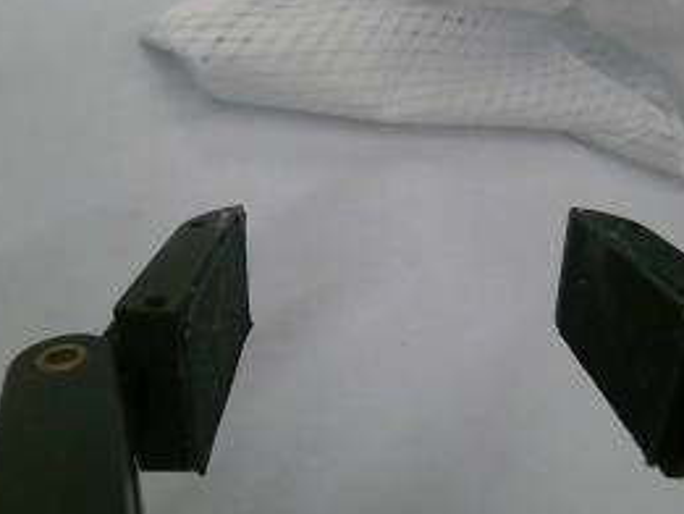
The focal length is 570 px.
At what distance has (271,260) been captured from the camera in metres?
0.159

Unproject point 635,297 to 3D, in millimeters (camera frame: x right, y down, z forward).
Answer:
(43, 6, 82)

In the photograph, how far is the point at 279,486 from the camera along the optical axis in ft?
0.451

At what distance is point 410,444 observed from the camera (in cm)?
15.0

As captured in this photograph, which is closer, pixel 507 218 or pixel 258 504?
pixel 258 504

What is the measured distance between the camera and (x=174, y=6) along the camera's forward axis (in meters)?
0.182

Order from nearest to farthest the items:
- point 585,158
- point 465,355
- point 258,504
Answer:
1. point 258,504
2. point 465,355
3. point 585,158

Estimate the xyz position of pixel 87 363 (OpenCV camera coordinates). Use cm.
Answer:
(-3.1, 1.3, 6.9)

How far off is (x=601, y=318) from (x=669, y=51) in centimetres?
16.0

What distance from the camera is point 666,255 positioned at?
84 mm

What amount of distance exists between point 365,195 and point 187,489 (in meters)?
0.095

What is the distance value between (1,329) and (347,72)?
0.381 feet

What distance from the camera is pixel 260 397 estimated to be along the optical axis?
14.4 centimetres

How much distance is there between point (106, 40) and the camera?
17.0 centimetres

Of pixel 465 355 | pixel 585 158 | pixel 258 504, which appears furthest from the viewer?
pixel 585 158

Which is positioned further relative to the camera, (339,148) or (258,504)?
(339,148)

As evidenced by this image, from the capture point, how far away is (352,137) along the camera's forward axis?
18.2 centimetres

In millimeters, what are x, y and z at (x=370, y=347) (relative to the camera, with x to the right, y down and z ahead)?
(8, 25, 157)

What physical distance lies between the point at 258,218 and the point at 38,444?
11.0cm

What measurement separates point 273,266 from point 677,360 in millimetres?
106

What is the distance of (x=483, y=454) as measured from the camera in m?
0.155

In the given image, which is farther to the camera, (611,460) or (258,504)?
(611,460)

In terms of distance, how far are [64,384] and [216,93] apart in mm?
118
